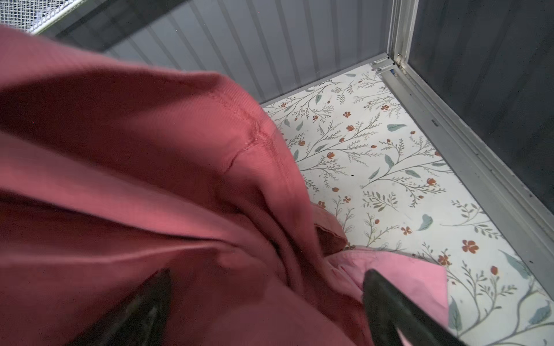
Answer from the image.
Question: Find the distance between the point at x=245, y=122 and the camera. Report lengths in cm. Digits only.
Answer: 10.5

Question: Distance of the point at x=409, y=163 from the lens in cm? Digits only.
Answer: 33.5

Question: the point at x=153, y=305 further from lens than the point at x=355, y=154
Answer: nope

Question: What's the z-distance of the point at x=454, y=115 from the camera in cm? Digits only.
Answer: 39.1

